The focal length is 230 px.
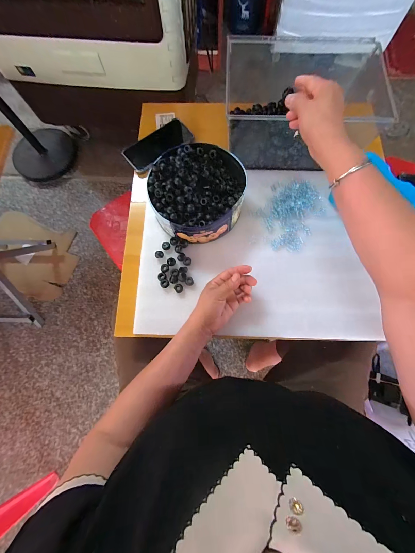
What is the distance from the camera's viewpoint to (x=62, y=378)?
0.893m

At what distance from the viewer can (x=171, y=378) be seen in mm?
366

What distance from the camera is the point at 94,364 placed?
0.900 m

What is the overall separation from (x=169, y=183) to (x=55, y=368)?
0.899 m

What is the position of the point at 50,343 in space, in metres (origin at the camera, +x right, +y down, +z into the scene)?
(-0.644, 0.274, 0.925)

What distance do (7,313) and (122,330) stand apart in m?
0.861

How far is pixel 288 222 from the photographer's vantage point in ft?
1.583

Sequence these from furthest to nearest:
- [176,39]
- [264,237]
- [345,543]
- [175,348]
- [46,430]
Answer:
[46,430] → [176,39] → [264,237] → [175,348] → [345,543]

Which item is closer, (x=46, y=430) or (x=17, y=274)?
(x=46, y=430)

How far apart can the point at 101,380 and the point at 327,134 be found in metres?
1.017

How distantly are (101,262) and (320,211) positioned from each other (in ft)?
3.018

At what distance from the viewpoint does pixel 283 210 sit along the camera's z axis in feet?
1.583

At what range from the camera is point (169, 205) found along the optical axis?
0.427 metres

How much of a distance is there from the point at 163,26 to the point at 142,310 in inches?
32.76

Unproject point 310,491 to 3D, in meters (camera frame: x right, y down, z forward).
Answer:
(0.079, 0.164, 0.172)

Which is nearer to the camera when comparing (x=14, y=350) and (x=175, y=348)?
(x=175, y=348)

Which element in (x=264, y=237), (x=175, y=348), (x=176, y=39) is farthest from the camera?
(x=176, y=39)

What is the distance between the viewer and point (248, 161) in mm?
529

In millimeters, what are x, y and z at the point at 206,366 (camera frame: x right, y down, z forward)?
(-4, 307, 768)

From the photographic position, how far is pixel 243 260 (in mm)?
477

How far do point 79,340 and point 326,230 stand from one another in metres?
0.973

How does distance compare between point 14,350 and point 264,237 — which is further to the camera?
point 14,350

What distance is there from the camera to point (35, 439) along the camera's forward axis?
84.1 cm
